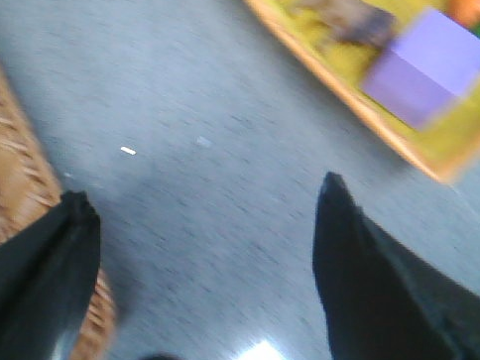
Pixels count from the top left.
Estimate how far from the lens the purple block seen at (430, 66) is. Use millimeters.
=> 352mm
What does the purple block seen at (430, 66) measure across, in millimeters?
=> 61mm
